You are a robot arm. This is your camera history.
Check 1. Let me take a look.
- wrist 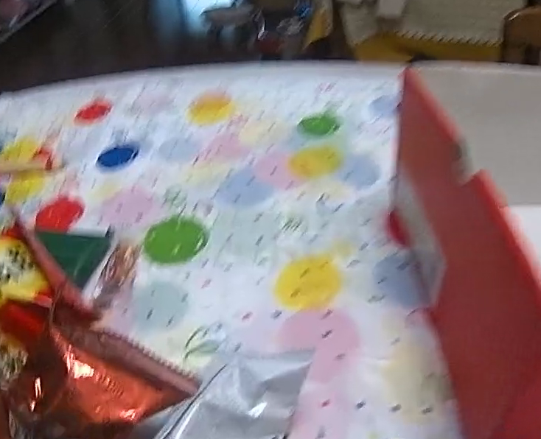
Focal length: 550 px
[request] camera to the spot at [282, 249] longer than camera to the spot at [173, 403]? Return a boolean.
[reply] true
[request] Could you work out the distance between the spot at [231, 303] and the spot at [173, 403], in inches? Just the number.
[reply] 4.1
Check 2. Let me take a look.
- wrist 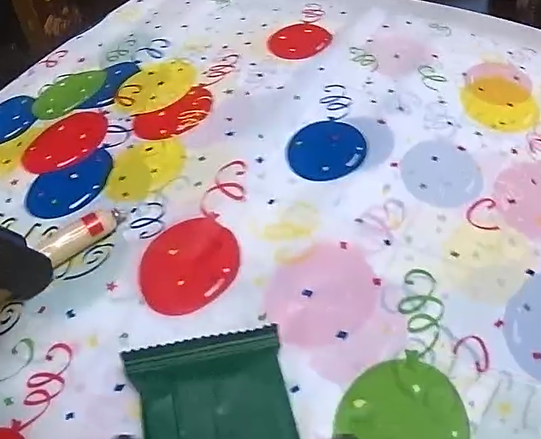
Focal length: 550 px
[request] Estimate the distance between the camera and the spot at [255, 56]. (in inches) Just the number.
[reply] 12.8
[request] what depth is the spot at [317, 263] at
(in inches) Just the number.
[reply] 8.3
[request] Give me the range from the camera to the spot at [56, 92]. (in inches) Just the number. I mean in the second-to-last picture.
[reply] 24.0
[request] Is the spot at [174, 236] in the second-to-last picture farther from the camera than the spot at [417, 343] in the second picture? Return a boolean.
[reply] true
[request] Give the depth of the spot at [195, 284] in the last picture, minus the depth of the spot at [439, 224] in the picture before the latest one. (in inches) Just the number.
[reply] -2.9
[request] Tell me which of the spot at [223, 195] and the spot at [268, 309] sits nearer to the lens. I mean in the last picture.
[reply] spot at [268, 309]
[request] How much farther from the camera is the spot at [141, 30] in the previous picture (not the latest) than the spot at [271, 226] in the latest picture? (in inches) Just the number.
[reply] 117.5
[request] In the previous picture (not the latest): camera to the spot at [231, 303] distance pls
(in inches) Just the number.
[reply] 12.6
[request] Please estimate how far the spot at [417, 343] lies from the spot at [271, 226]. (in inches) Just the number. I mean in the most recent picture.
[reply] 3.1
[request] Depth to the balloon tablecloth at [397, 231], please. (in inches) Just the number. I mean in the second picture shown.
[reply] 8.7
